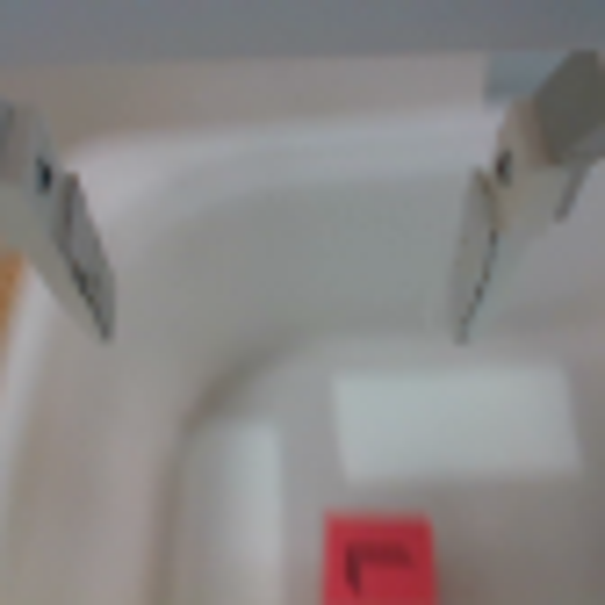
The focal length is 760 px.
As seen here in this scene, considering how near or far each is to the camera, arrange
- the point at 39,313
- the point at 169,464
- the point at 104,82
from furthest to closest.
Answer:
the point at 104,82 → the point at 169,464 → the point at 39,313

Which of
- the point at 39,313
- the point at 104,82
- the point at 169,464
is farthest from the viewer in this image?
the point at 104,82

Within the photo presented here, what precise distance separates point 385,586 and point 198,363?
0.397 feet

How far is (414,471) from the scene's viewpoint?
0.297 meters

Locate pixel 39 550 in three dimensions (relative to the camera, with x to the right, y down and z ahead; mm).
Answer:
(-78, 72, 222)

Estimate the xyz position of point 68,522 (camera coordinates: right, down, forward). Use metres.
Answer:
(-0.075, 0.068, 0.238)

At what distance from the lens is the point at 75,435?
245 millimetres

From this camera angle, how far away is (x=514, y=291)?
0.315m

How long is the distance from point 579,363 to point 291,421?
0.404ft

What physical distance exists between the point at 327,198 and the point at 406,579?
13.9cm

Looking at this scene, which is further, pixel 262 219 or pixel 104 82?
pixel 104 82

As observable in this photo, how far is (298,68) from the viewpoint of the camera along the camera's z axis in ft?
1.318

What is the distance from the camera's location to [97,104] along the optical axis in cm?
40.9

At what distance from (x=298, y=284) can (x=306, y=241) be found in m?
0.023

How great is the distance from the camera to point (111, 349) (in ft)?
0.880

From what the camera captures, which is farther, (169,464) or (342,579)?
(169,464)

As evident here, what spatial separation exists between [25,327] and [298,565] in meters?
0.129

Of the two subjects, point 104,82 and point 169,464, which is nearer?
point 169,464

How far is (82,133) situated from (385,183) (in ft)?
0.613

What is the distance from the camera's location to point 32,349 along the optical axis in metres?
0.235

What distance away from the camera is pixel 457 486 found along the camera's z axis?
0.957ft

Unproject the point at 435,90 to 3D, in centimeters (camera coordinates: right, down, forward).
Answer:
(6.1, -10.4, 36.9)

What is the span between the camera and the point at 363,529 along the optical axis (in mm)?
251
